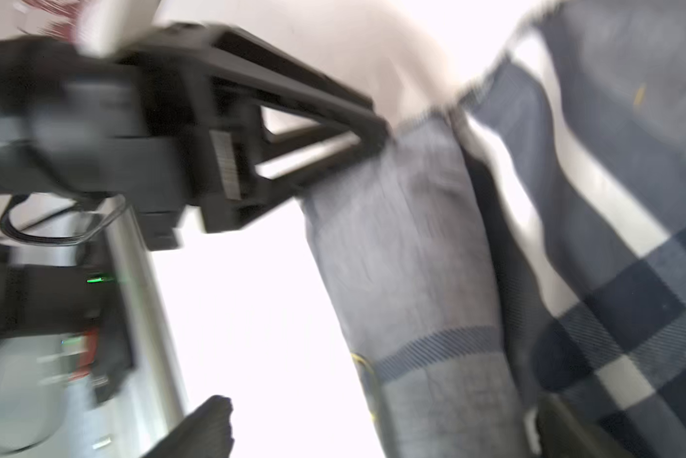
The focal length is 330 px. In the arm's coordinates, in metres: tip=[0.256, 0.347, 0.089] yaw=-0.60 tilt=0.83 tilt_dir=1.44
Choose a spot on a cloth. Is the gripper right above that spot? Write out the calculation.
Cloth: at (653, 131)
Where the gripper would land: (448, 375)
Offset right in the image ≈ 0.093 m
Offset up in the image ≈ 0.095 m
Image right, in the arm's axes = (cos(yaw), sin(yaw)) = (cos(-0.60), sin(-0.60)) = (0.825, -0.565)
Image up, in the arm's axes = (-sin(yaw), cos(yaw)) = (0.565, 0.825)
Move = offset right × image right + offset up × image up = 0.093 × (0.825, -0.565) + 0.095 × (0.565, 0.825) = (0.130, 0.026) m
New position = tip + move = (0.256, 0.347) + (0.130, 0.026) = (0.386, 0.373) m
Distance to move = √(0.130² + 0.026²) = 0.133 m
Lined up (within 0.02 m)? 0.133 ≥ 0.02, so no
